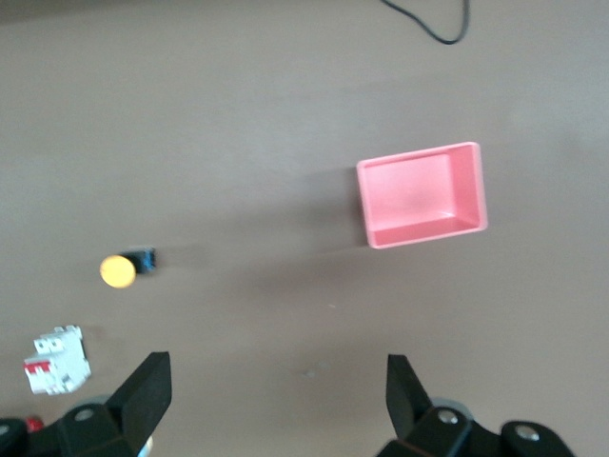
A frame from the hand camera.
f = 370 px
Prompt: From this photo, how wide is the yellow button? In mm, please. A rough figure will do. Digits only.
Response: 42

